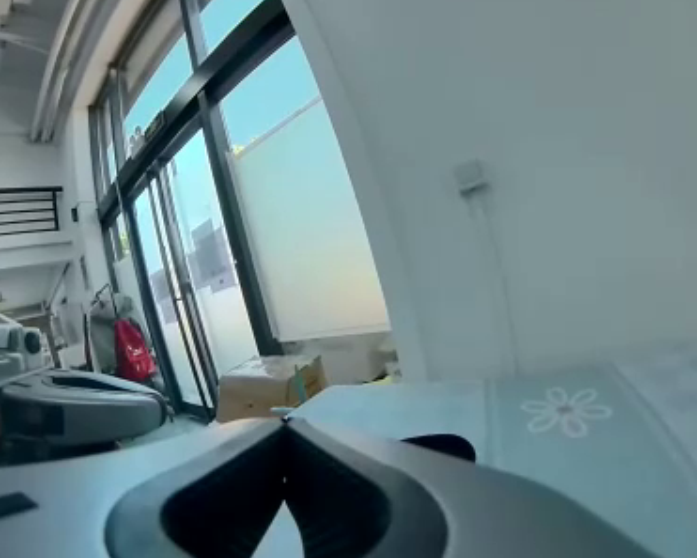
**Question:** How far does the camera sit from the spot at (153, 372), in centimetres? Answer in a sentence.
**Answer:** The estimated depth of the spot at (153, 372) from the camera is 214.3 cm.

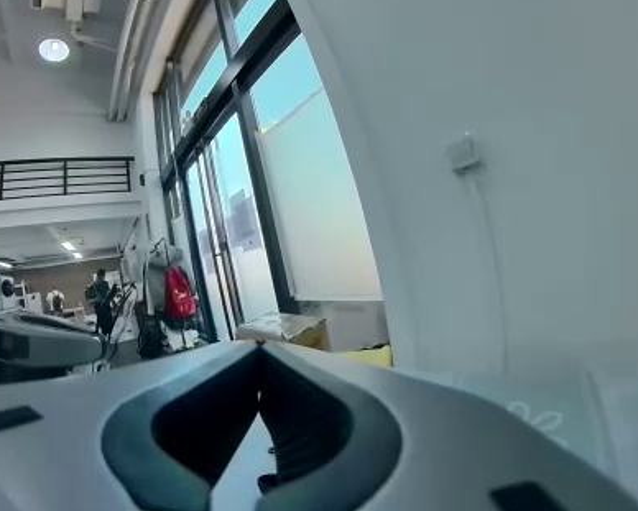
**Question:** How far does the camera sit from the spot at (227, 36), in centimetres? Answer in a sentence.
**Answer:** The estimated depth of the spot at (227, 36) from the camera is 166.1 cm.

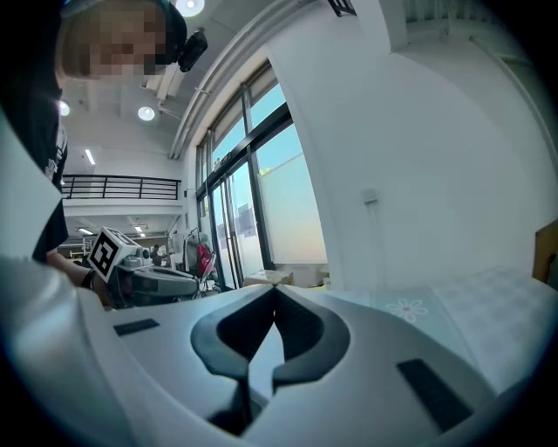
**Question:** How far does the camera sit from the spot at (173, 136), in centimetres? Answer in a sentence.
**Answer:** The estimated depth of the spot at (173, 136) from the camera is 375.7 cm.

